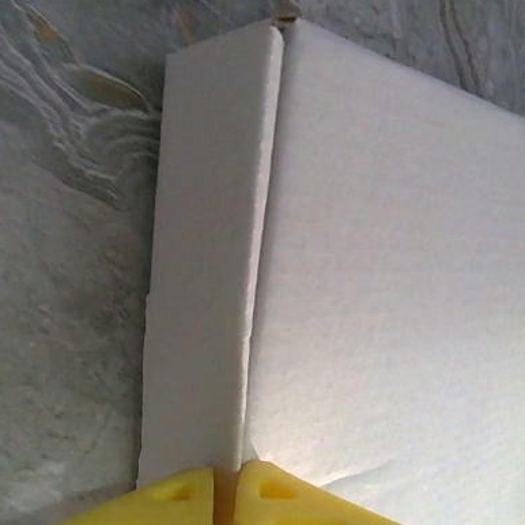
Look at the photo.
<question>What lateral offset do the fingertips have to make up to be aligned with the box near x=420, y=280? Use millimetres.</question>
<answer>Right: 43 mm.</answer>
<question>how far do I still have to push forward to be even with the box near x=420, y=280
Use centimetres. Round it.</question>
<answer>4 cm.</answer>
